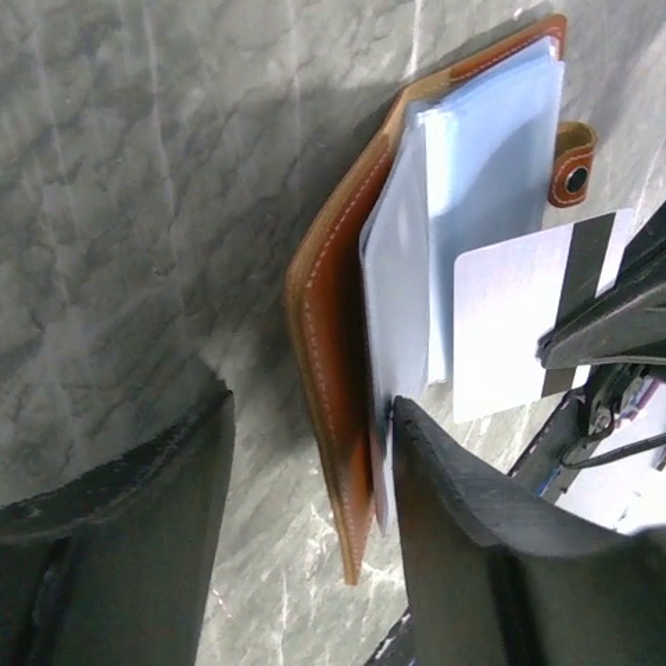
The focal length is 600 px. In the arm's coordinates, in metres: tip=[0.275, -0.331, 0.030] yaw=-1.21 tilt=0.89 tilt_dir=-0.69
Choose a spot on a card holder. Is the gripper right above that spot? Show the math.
Card holder: pixel (322, 283)
Going straight down, the gripper lands at: (311, 406)
Error right in the image: about -0.018 m
Error up in the image: about 0.044 m
Image right, in the arm's axes = (cos(yaw), sin(yaw)) = (cos(-1.21), sin(-1.21)) = (0.353, -0.936)
Image up, in the arm's axes = (-sin(yaw), cos(yaw)) = (0.936, 0.353)
Move = error right * image right + error up * image up = -0.018 * (0.353, -0.936) + 0.044 * (0.936, 0.353) = (0.035, 0.032) m
New position = tip + move = (0.275, -0.331) + (0.035, 0.032) = (0.310, -0.299) m
Length of the move = sqrt(0.035^2 + 0.032^2) = 0.047 m
Lined up (within 0.02 m)? 0.047 >= 0.02, so no
